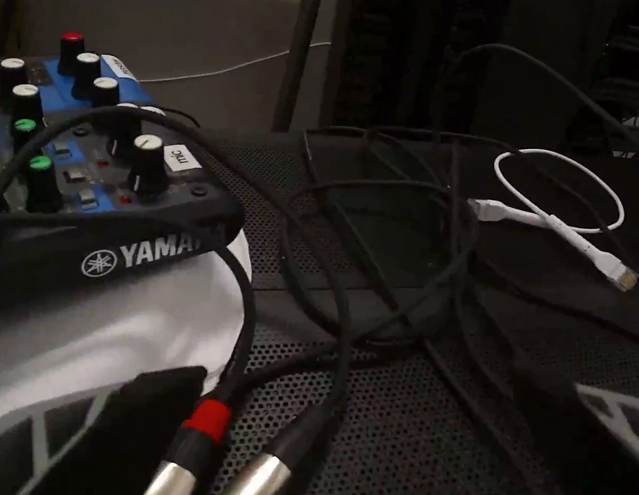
The range from the camera to point (55, 219) is 15.4 cm.
Taking depth into account, point (443, 62) and point (55, 219) are 100.8 cm apart.
Out of point (248, 152) and point (323, 475), closest to the camera is point (323, 475).
The distance of point (248, 152) from point (323, 475) is about 20.8 cm.
Of point (153, 448) and point (69, 145), the camera is farther from point (69, 145).
The Euclidean distance from point (153, 448) to point (83, 429) measures 2.1 cm.
